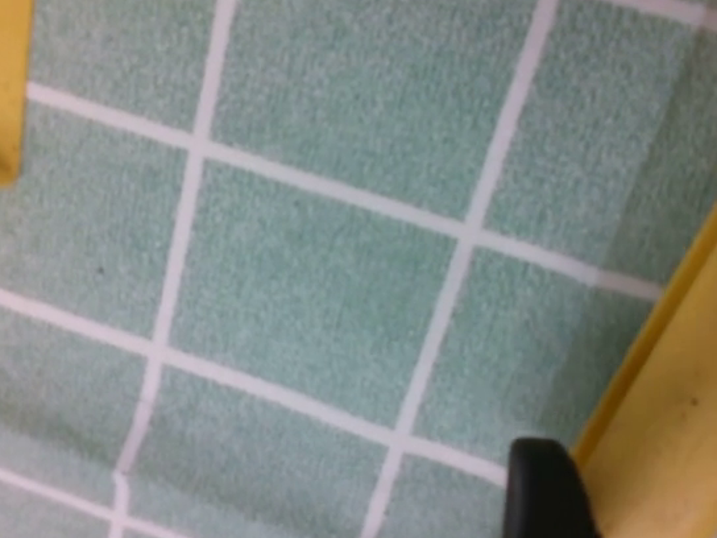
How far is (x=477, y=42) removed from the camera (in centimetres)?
12.1

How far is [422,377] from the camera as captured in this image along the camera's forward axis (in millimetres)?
138

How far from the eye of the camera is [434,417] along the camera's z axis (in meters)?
0.140

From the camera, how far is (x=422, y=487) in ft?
0.472

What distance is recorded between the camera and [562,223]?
0.126 meters

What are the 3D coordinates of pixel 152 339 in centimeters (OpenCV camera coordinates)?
(-3.8, 1.3, 14.7)

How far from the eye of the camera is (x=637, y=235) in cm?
12.4

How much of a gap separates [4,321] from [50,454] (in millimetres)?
28

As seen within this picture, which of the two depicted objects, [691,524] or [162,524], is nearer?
[691,524]

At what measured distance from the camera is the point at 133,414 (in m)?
0.152

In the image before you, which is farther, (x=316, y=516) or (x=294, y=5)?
(x=316, y=516)

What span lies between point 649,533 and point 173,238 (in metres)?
0.091

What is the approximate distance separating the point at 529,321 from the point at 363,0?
2.27 inches

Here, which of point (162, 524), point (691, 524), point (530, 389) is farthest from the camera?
point (162, 524)

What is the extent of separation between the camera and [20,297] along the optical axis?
150 mm

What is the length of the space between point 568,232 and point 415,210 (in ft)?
0.081

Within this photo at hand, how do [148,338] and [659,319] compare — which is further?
[148,338]

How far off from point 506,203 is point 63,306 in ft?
0.274

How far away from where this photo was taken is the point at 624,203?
4.86 inches

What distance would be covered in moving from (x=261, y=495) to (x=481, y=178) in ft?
0.241

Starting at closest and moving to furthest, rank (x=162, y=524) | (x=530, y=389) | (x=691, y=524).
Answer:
(x=691, y=524), (x=530, y=389), (x=162, y=524)

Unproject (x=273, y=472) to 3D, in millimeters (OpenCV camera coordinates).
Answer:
(-16, 39, 150)

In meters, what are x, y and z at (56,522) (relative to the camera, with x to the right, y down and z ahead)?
(-0.062, 0.052, 0.163)
